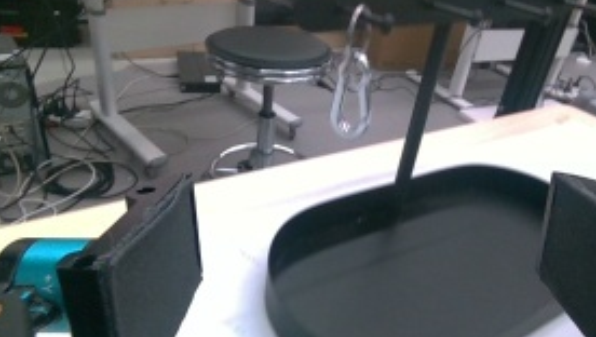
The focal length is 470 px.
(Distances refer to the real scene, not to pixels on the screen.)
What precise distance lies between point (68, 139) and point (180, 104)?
1.606 ft

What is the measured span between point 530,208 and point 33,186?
141.4 centimetres

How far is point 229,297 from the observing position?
310mm

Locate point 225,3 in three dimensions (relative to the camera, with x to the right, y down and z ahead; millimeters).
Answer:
(-268, -619, 1823)

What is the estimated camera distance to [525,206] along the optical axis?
427mm

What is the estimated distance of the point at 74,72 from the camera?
6.898ft

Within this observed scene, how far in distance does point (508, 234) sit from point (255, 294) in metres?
0.231

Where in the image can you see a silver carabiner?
[353, 83]

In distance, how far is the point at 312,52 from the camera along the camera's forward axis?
45.46 inches

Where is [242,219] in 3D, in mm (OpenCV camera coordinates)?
(-44, 42, 385)

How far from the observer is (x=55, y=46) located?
240.8cm

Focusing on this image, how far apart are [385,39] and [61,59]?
5.391 ft

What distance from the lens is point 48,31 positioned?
234.9 cm

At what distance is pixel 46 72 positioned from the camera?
6.882 ft

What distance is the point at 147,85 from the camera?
2171mm

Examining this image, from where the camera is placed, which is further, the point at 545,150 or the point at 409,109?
the point at 409,109

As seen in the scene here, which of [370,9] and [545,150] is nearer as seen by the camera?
[370,9]

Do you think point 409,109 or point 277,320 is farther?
point 409,109
